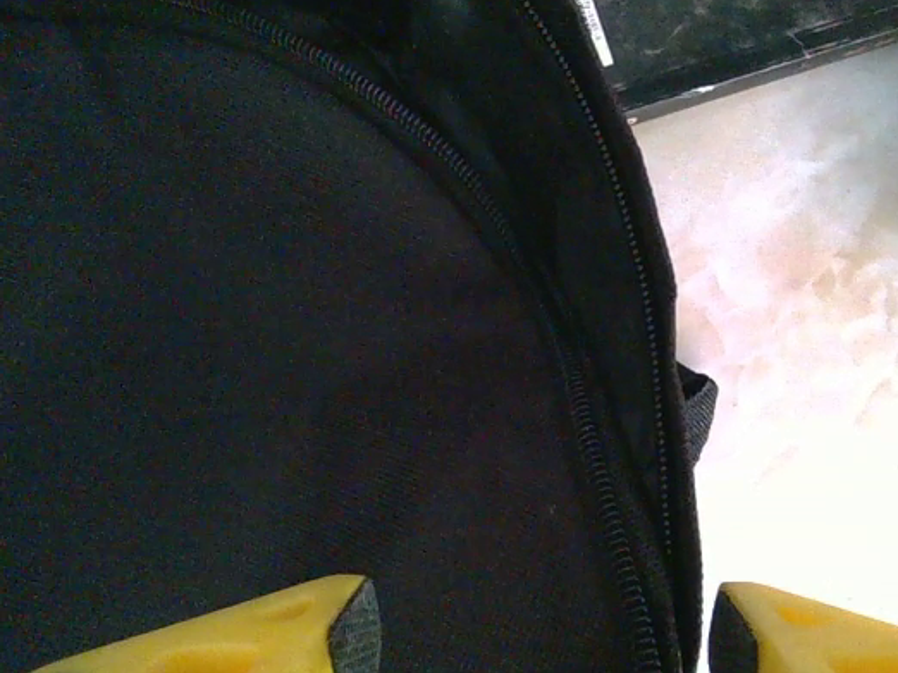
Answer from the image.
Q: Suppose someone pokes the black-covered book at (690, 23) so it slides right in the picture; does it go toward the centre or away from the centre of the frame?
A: Away from the centre.
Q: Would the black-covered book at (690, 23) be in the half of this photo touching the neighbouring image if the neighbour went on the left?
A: No.
